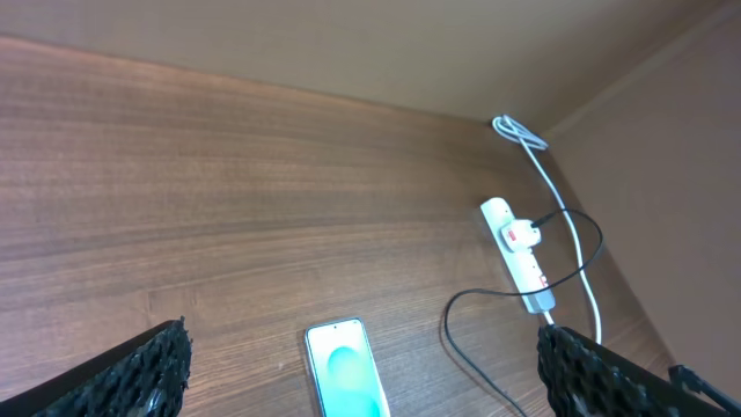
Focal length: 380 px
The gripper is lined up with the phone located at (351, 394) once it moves 2.0 cm left and 26.0 cm down.
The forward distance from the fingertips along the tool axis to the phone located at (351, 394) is 18.5 cm.
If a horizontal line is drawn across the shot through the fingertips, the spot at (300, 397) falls below it.
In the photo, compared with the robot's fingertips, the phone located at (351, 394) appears lower.
